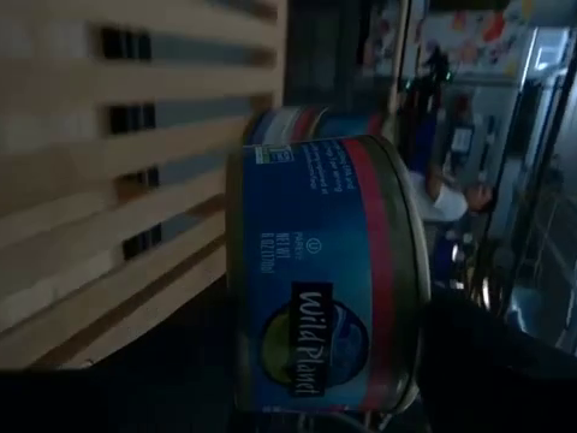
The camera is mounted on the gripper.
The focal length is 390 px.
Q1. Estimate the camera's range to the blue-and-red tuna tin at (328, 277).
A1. Somewhere near 8.5 cm.

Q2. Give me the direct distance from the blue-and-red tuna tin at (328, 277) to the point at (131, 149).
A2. Close to 10.7 cm.

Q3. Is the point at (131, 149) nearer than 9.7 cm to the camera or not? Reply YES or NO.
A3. NO

